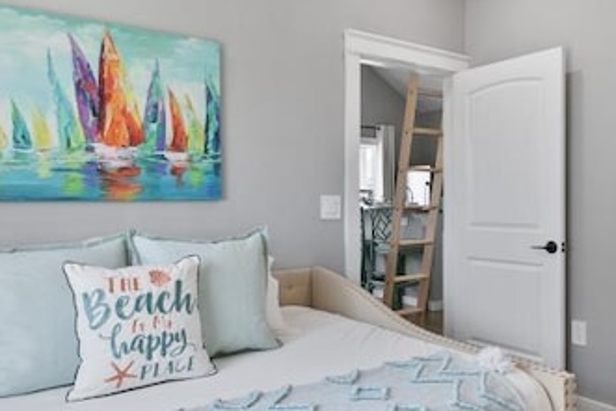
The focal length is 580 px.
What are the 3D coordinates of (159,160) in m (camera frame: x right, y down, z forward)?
(-0.61, -0.19, 2.51)

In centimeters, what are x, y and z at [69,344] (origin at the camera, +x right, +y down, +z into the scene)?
(-65, 39, 168)

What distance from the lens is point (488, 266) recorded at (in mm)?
3221

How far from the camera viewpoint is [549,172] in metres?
2.85

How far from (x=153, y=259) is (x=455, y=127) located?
215 centimetres

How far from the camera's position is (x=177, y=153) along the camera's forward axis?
2.55m

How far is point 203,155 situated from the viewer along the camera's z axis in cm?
261

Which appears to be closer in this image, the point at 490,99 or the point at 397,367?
the point at 397,367

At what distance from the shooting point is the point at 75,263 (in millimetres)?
1793

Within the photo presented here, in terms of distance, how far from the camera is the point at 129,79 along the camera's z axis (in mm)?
2439

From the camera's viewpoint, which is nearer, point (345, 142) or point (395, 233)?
point (345, 142)

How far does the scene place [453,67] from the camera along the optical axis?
3472 mm

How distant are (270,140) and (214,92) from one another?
1.15 ft

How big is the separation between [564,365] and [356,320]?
4.20ft

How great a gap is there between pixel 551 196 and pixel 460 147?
724mm

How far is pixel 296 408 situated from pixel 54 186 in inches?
54.9

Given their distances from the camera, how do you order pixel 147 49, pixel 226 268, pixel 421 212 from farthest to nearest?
pixel 421 212 → pixel 147 49 → pixel 226 268

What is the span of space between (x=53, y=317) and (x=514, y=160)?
235 cm

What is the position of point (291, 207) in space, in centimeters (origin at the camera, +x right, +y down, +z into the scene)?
(-7, 1, 288)

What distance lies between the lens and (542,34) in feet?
10.1

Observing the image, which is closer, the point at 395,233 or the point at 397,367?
the point at 397,367

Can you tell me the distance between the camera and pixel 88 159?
2358 millimetres

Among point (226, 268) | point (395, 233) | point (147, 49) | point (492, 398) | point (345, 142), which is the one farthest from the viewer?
point (395, 233)
